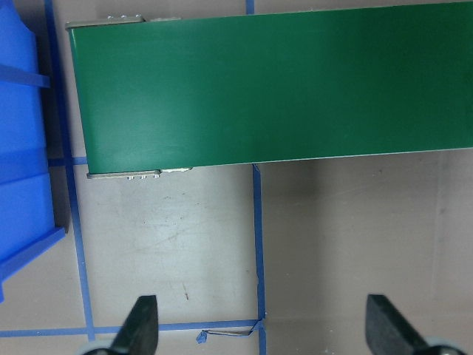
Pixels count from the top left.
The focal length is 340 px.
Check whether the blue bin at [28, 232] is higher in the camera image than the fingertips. Yes.
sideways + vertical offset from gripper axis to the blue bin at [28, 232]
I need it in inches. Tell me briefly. Move the gripper 9.7 inches left and 1.0 inches down.
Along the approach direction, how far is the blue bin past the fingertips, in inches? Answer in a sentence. Moving straight along its axis, the tool tip reaches the level of the blue bin after 8.6 inches.
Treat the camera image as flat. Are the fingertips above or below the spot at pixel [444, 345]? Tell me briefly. The fingertips appear above the spot at pixel [444, 345] in the camera image.
